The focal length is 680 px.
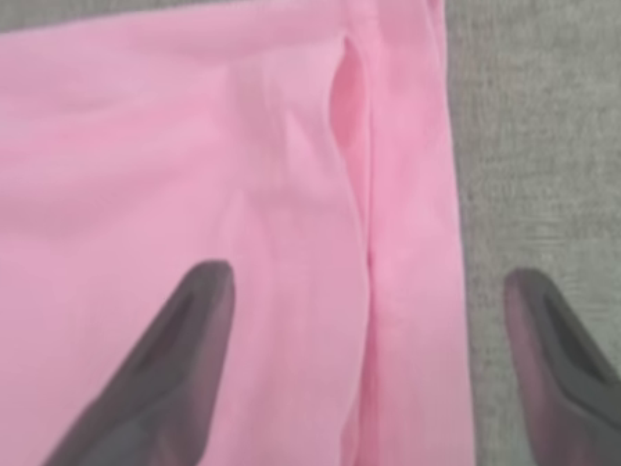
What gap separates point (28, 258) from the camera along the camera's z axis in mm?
139

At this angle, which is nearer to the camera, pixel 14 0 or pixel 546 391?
pixel 546 391

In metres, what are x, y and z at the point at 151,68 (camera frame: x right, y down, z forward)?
(-0.034, -0.036, 0.151)

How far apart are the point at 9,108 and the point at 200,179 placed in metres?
0.052

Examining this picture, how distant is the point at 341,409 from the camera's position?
0.378 ft

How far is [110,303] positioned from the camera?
0.131m

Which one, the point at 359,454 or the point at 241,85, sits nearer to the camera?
the point at 359,454

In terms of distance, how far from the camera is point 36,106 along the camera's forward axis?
0.154 metres

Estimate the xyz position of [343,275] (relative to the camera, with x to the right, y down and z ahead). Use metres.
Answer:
(0.006, 0.007, 0.122)

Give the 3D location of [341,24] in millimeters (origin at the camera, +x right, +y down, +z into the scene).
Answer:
(7, -44, 142)

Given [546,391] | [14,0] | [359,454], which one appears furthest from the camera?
[14,0]

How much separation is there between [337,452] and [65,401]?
51 mm

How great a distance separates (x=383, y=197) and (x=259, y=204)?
2.3 cm

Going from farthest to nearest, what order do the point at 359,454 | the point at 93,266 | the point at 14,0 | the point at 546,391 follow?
1. the point at 14,0
2. the point at 93,266
3. the point at 359,454
4. the point at 546,391

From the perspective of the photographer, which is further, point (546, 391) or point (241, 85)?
point (241, 85)

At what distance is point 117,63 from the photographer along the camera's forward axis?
154 mm

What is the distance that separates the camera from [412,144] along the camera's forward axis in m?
0.132

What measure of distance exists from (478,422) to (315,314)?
0.034 meters

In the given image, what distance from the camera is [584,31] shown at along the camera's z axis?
0.140 meters

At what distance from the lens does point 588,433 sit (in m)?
0.078

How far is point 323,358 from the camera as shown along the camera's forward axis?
118mm

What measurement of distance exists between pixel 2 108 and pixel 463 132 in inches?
4.00

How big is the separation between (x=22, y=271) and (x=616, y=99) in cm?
12.2
